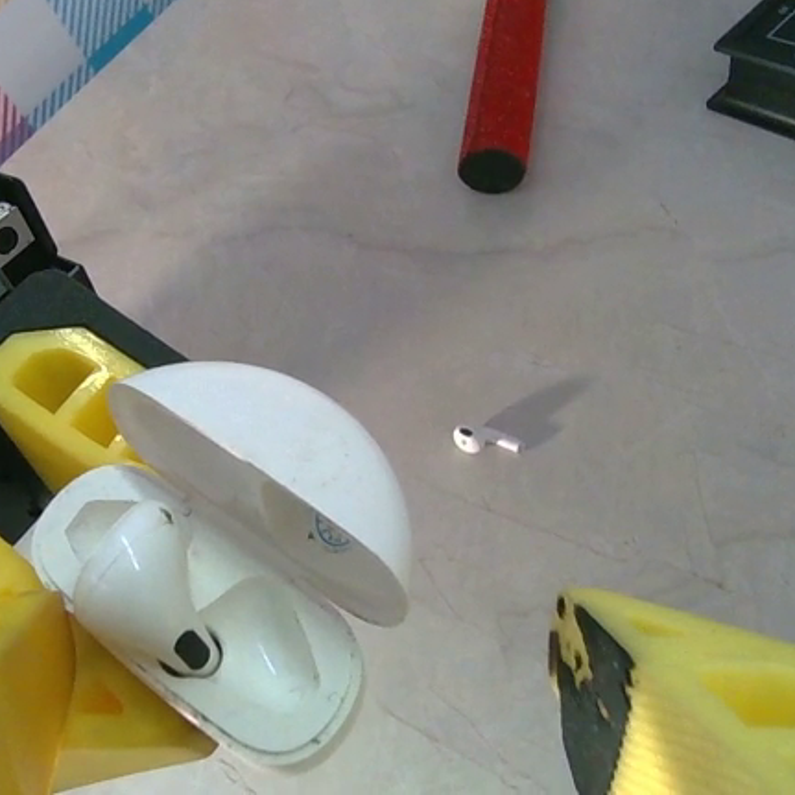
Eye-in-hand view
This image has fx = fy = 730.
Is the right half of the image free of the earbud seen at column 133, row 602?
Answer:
Yes
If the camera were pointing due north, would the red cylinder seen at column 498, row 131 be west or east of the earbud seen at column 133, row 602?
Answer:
East
